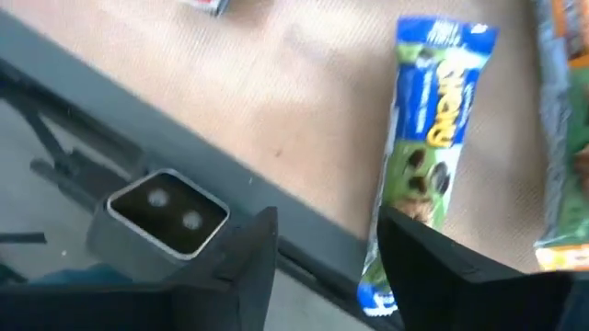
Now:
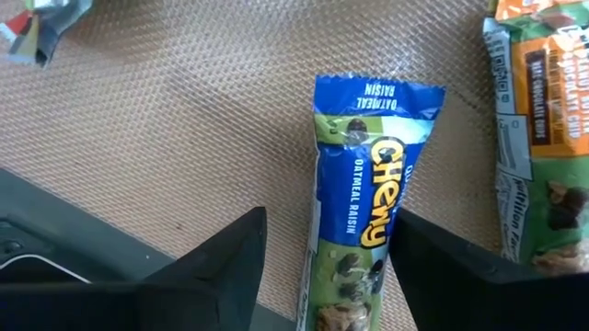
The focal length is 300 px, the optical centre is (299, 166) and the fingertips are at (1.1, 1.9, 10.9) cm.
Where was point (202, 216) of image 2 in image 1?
[297, 144]
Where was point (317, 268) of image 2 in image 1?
[391, 166]
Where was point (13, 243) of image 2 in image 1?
[149, 167]
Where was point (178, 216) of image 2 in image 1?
[277, 145]
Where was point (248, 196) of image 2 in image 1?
[336, 125]
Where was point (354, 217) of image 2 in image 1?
[423, 119]
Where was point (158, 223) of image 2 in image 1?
[261, 152]
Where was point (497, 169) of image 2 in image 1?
[541, 95]
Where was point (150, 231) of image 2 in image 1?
[254, 158]
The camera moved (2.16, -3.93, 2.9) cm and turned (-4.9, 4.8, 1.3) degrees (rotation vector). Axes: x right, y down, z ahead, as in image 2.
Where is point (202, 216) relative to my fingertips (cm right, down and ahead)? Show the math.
Match in image 1: (297, 144)
Lens distortion: small
Corrected for the turn = (297, 144) rotated by (4.9, -4.8, -1.3) degrees = (271, 118)
Parallax in y = 118 − 216 = -98 px
Pixels from centre = 118 − 166 = -48 px
Depth = (focal length × move down − pixels from centre × move ahead) / parallax = (300 × (-3.93) − (-48) × 2.9) / (-98) = (-1179 − (-139.2)) / (-98) = -1039.8 / (-98) = 10.6 cm
Right of the camera = (x − centre x) × depth / focal length = (202 − 299) × 10.6 / 300 = -3.4 cm
Down from the camera = (y − centre y) × depth / focal length = (216 − 166) × 10.6 / 300 = 1.8 cm
Offset = (right, down, depth) − fingertips = (-3.4, 1.8, 10.6) − (1.1, 1.9, 10.9) = (-4.5, -0.1, -0.3) cm
Would closing now pinch that exact spot? maybe
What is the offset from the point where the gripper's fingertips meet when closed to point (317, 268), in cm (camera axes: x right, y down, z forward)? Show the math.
Match in image 1: (391, 166)
Lens distortion: small
Corrected for the turn = (391, 166) rotated by (4.9, -4.8, -1.3) degrees = (364, 139)
Parallax in y = 139 − 268 = -129 px
Pixels from centre = 139 − 166 = -27 px
Depth = (focal length × move down − pixels from centre × move ahead) / parallax = (300 × (-3.93) − (-27) × 2.9) / (-129) = (-1179 − (-78.3)) / (-129) = -1100.7 / (-129) = 8.5 cm
Right of the camera = (x − centre x) × depth / focal length = (317 − 299) × 8.5 / 300 = 0.5 cm
Down from the camera = (y − centre y) × depth / focal length = (268 − 166) × 8.5 / 300 = 2.9 cm
Offset = (right, down, depth) − fingertips = (0.5, 2.9, 8.5) − (1.1, 1.9, 10.9) = (-0.6, 1.0, -2.4) cm
Would closing now pinch that exact spot? maybe
